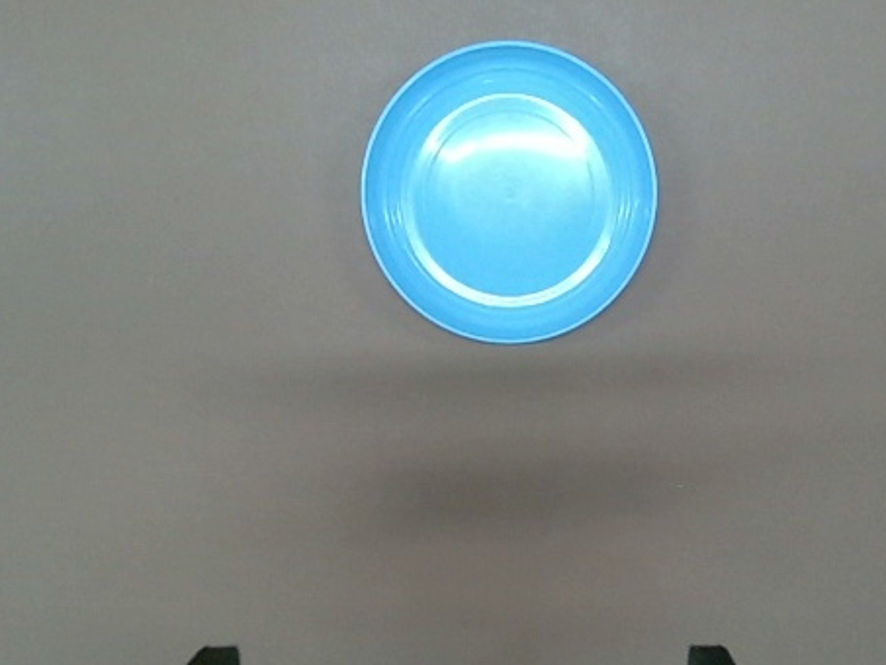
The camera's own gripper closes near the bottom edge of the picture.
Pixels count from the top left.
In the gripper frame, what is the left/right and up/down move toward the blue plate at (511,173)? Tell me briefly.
Go 0.7 centimeters to the right and 16.9 centimeters up.
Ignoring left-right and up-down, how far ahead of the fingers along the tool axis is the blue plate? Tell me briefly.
The blue plate: 37.1 centimeters.
